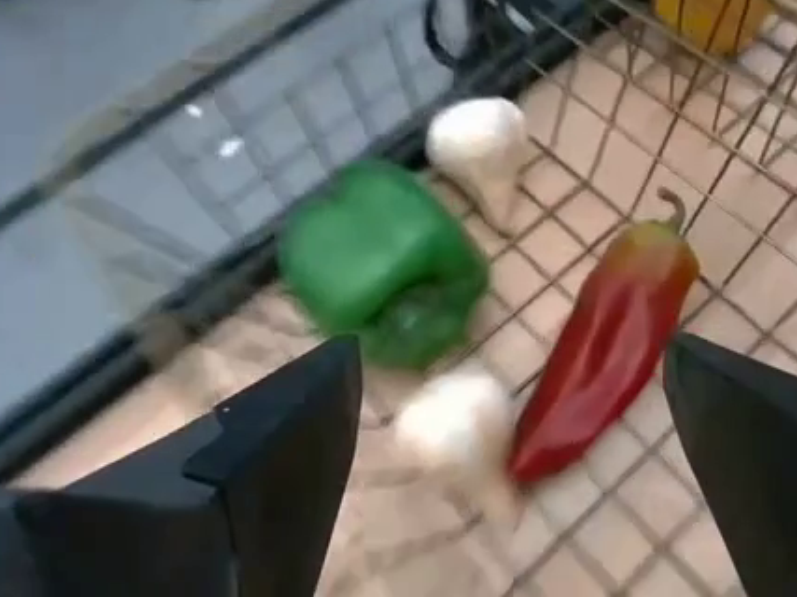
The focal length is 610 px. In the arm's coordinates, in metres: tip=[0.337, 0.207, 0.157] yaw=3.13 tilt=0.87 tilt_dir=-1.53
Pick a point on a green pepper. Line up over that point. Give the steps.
Green pepper: pixel (381, 262)
Where the gripper would land: (510, 504)
Error right in the picture ~ -0.045 m
Error up in the picture ~ 0.076 m
Picture right, in the arm's axes = (cos(yaw), sin(yaw)) = (cos(3.13), sin(3.13)) = (-1.000, 0.012)
Picture up, in the arm's axes = (-sin(yaw), cos(yaw)) = (-0.012, -1.000)
Move = error right * picture right + error up * picture up = -0.045 * (-1.000, 0.012) + 0.076 * (-0.012, -1.000) = (0.044, -0.077) m
Target = tip + move = (0.337, 0.207) + (0.044, -0.077) = (0.381, 0.130) m
Length of the move = sqrt(0.044**2 + (-0.077)**2) = 0.089 m
Already lined up (within 0.02 m)? 0.089 >= 0.02, so no
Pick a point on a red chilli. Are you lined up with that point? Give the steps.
Red chilli: pixel (603, 353)
Where the gripper would land: (510, 504)
Error right in the picture ~ 0.039 m
Error up in the picture ~ 0.052 m
Picture right, in the arm's axes = (cos(yaw), sin(yaw)) = (cos(3.13), sin(3.13)) = (-1.000, 0.012)
Picture up, in the arm's axes = (-sin(yaw), cos(yaw)) = (-0.012, -1.000)
Move = error right * picture right + error up * picture up = 0.039 * (-1.000, 0.012) + 0.052 * (-0.012, -1.000) = (-0.040, -0.052) m
Target = tip + move = (0.337, 0.207) + (-0.040, -0.052) = (0.297, 0.155) m
Length of the move = sqrt((-0.040)**2 + (-0.052)**2) = 0.066 m
Lined up (within 0.02 m)? 0.066 >= 0.02, so no
